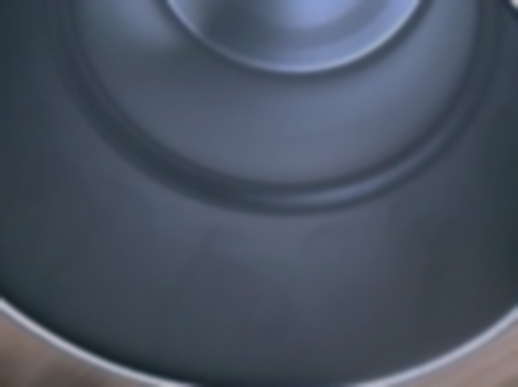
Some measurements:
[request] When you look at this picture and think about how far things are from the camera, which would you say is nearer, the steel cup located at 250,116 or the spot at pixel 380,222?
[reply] spot at pixel 380,222
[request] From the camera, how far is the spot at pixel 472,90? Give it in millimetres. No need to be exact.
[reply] 93
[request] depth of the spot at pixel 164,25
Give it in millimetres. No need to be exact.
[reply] 120
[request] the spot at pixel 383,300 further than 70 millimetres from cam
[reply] Yes
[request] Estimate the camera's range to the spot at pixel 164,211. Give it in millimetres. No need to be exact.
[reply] 103
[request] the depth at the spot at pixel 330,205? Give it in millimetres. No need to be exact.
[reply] 106
